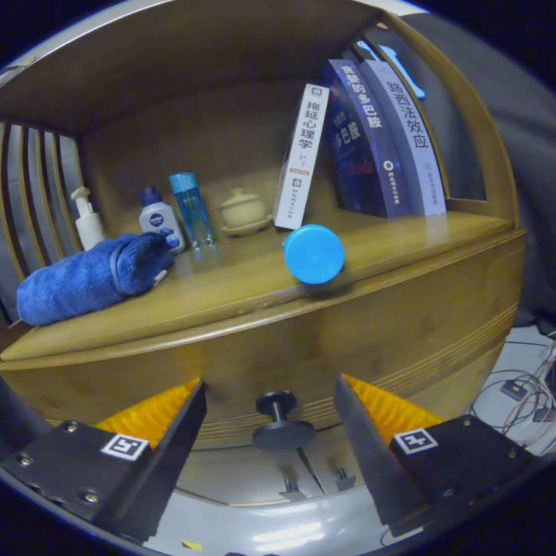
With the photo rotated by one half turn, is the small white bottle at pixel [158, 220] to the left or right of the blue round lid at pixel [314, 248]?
Right
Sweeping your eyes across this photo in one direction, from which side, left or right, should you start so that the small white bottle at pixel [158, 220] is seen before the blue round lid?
Left
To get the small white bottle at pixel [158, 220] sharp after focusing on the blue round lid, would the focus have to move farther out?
Yes
